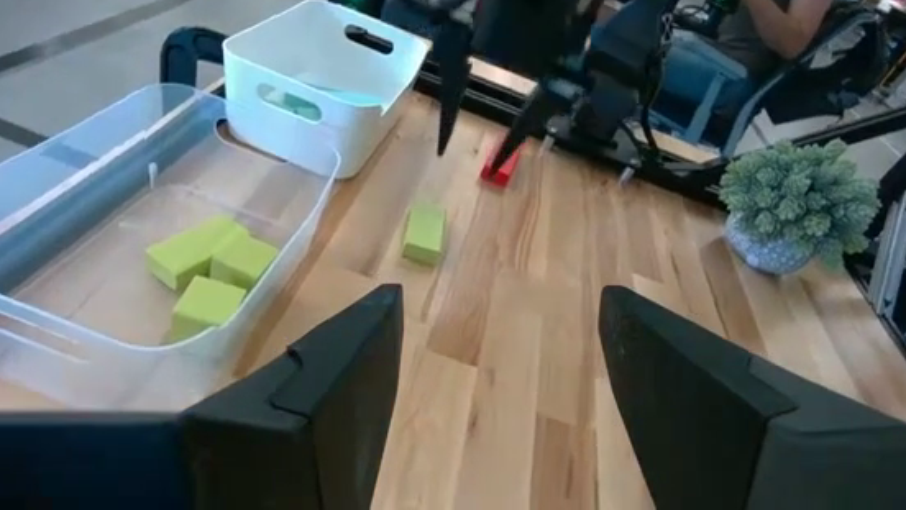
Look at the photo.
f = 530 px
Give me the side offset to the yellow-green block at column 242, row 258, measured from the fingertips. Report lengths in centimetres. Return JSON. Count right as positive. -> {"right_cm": -14.6}
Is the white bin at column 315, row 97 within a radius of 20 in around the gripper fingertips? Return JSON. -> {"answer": true}
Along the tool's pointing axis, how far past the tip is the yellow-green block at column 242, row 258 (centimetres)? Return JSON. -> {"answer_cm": 19.9}
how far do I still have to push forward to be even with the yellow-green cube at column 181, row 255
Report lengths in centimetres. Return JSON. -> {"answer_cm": 20.4}
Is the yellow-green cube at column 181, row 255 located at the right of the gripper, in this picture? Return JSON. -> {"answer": false}
